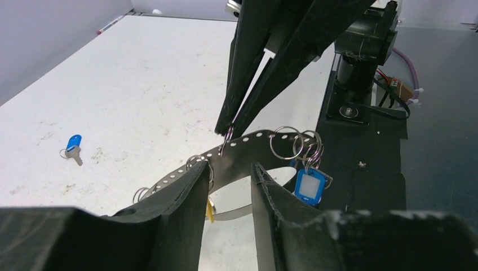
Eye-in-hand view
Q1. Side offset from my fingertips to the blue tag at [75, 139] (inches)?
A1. left by 12.1 inches

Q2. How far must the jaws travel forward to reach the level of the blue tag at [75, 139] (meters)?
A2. approx. 0.206 meters

